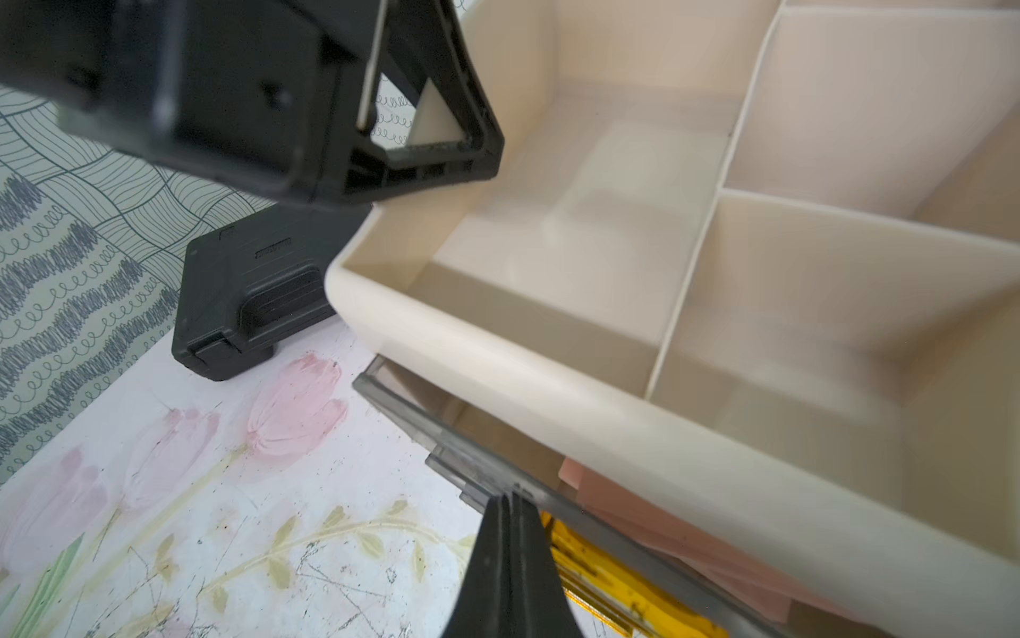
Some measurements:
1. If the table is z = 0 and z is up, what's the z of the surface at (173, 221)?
The surface at (173, 221) is 7.2 cm above the table.
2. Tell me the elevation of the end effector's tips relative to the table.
The fingertips are 21.5 cm off the table.
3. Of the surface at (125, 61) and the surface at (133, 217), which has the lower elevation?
The one that's lower is the surface at (133, 217).
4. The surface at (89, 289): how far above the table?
Measured up from the table, the surface at (89, 289) is at 7.1 cm.
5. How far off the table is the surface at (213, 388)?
The surface at (213, 388) is 0.0 cm above the table.
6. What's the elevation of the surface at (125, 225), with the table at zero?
Relative to the table, the height of the surface at (125, 225) is 10.0 cm.
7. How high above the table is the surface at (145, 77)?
Measured up from the table, the surface at (145, 77) is at 30.6 cm.
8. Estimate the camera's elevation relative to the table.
The camera is 32.1 cm above the table.
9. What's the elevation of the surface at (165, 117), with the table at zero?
The surface at (165, 117) is 30.2 cm above the table.
